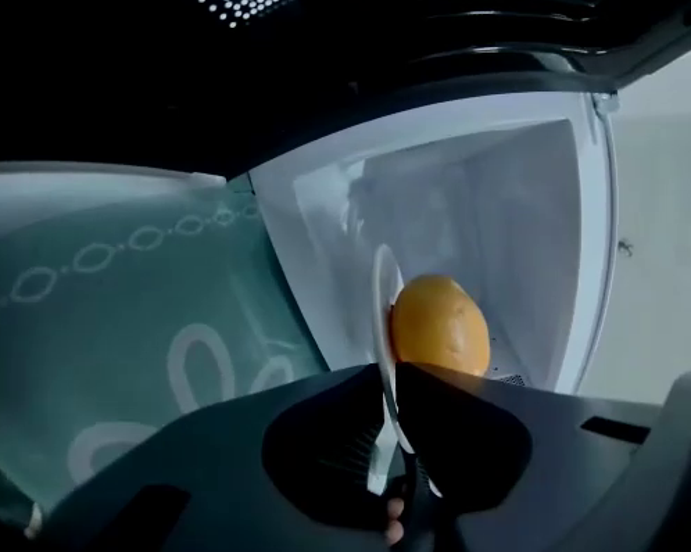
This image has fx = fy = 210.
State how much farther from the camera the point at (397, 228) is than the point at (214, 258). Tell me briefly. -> The point at (397, 228) is farther by 0.261 meters.
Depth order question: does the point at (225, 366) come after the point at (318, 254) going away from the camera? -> No
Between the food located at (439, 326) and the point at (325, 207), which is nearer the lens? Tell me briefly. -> That's the food located at (439, 326).
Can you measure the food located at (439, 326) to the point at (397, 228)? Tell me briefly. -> Just about 0.297 meters.
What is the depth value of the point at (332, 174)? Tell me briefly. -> 0.122 meters.
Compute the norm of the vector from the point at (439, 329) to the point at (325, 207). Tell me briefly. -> Best guess: 0.103 meters.
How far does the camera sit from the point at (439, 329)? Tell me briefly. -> That's 0.109 meters.
